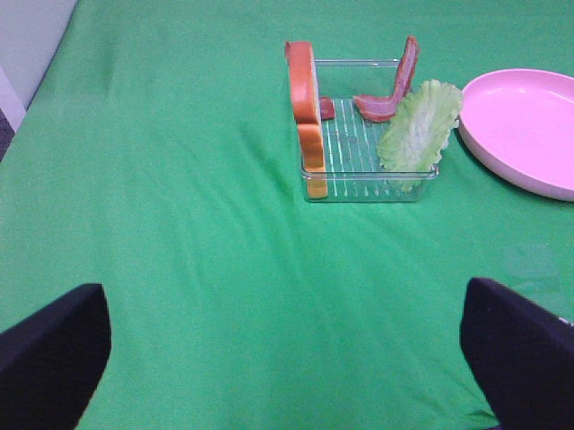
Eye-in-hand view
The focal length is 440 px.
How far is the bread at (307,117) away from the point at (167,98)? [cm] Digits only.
25.7
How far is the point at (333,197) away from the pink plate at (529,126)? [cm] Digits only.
26.5
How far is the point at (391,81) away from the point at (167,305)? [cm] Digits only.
38.0
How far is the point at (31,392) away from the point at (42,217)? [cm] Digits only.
40.2
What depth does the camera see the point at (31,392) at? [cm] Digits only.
8.6
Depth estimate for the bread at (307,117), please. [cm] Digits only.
37.5
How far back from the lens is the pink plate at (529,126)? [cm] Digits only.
53.0
